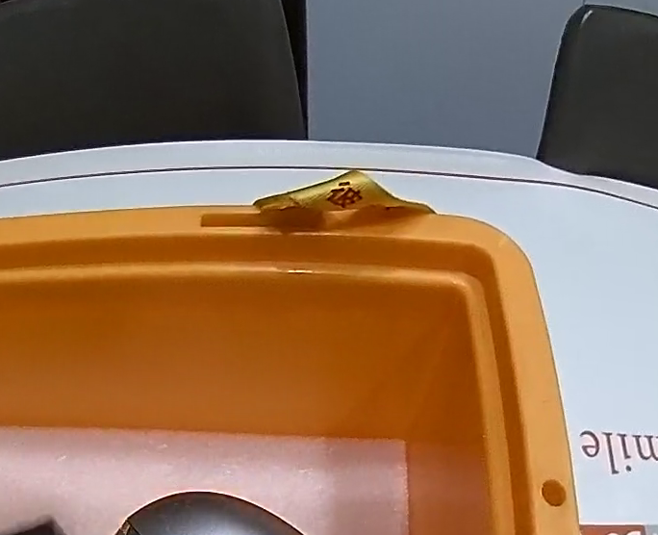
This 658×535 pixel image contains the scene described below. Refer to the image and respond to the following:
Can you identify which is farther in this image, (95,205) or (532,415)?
(95,205)

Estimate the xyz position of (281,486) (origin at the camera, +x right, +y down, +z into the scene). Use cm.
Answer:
(-2.2, 10.2, 26.5)

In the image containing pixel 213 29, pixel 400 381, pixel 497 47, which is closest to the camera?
pixel 400 381

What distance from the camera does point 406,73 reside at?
2.708 ft

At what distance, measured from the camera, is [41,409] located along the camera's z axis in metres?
0.262

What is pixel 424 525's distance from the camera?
0.230m

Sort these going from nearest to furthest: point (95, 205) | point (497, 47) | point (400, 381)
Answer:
point (400, 381) < point (95, 205) < point (497, 47)

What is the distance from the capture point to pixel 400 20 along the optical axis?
30.19 inches

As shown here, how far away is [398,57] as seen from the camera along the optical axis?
80.7cm

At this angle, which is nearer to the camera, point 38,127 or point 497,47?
point 38,127

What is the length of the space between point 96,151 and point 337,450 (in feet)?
1.065

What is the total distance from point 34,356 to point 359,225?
147 mm

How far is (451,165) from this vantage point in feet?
1.502

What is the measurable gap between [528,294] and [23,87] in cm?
46.6

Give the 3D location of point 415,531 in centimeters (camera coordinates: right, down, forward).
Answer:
(4.1, 11.5, 24.5)

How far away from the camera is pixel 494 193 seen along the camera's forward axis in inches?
17.30

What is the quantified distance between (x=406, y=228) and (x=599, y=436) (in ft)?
0.658

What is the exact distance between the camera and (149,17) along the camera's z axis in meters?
0.458

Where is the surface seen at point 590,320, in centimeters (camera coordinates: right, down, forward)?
(17.1, 2.5, 36.4)

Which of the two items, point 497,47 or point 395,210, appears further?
point 497,47

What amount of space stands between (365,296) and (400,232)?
0.026 meters

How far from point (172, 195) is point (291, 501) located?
0.248m

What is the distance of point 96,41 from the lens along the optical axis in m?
0.461
